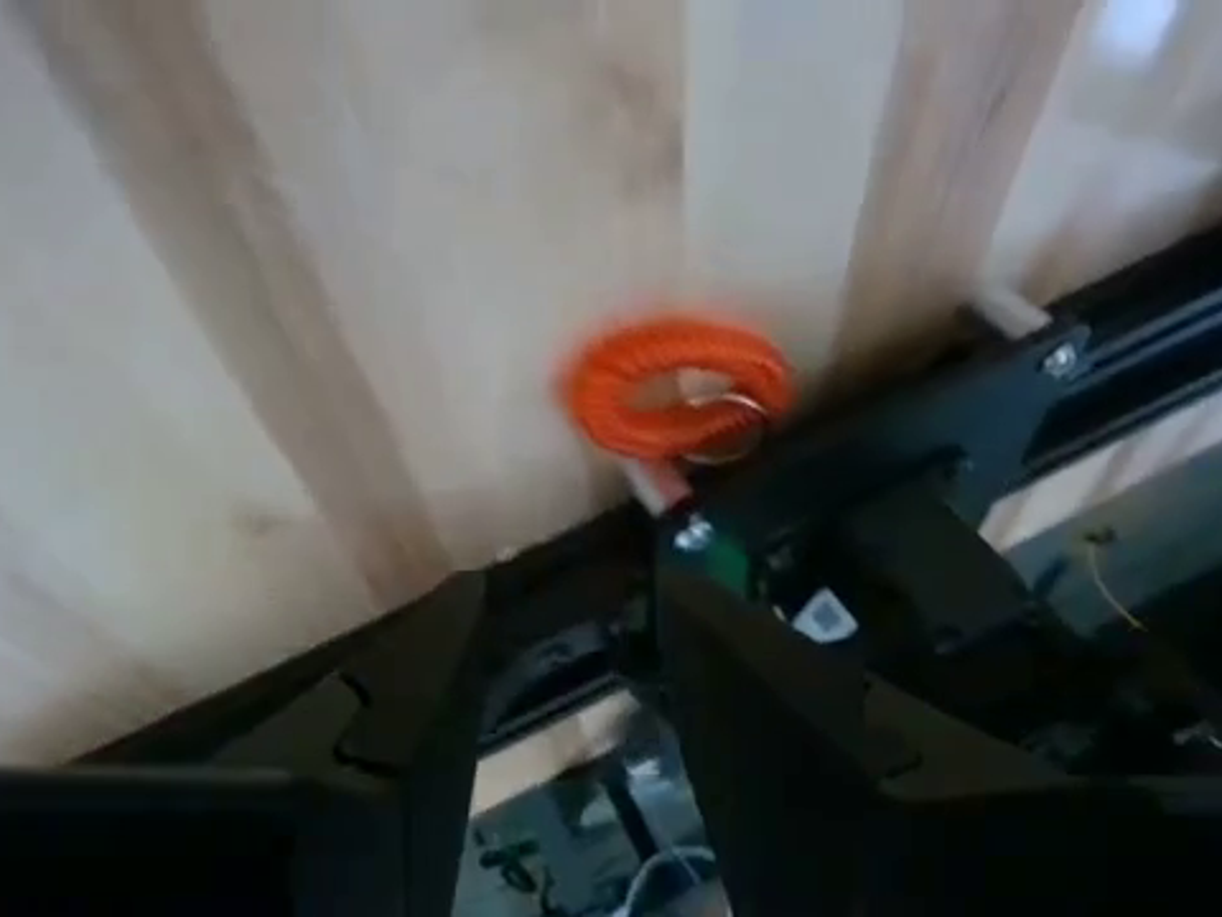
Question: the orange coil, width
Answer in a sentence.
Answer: The true width of the orange coil is 1.9 inches.

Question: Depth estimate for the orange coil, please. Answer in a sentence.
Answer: In camera coordinates, the orange coil has a depth of 6.9 inches.

